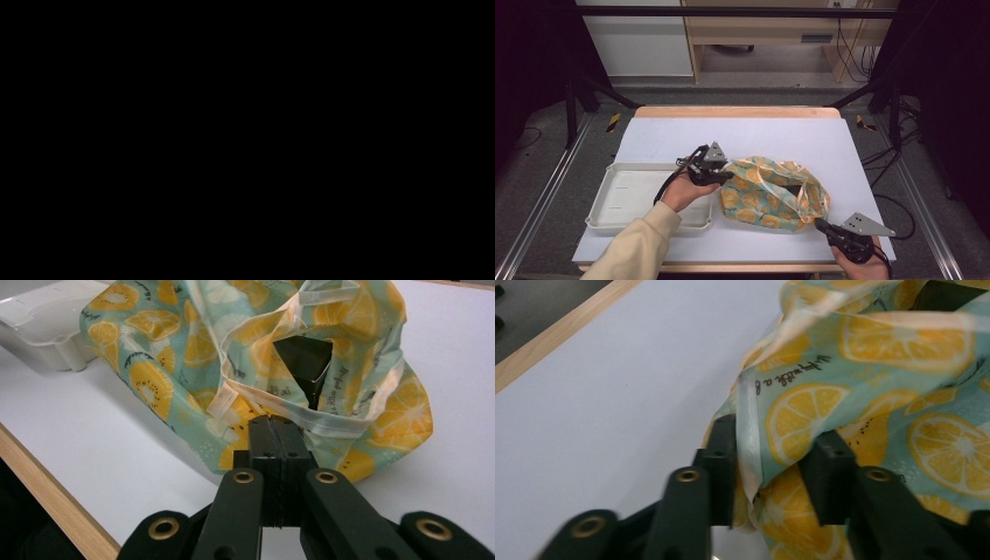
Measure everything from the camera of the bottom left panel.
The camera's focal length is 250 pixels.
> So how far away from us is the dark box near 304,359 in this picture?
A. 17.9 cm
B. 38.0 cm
A
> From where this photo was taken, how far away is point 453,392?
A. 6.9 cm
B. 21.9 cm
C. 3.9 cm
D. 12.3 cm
B
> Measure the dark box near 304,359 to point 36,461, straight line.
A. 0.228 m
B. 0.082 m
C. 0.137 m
A
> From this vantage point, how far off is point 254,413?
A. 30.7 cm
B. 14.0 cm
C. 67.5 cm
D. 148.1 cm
B
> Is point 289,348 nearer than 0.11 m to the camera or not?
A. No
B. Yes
A
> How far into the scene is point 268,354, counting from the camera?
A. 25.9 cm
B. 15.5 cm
B
